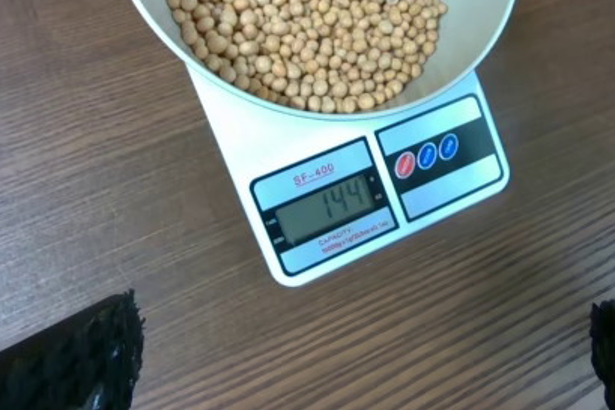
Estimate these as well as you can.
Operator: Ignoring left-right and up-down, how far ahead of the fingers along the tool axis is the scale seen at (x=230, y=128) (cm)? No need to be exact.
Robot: 16cm
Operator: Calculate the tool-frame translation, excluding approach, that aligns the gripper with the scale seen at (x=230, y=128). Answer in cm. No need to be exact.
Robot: left by 8cm, down by 3cm
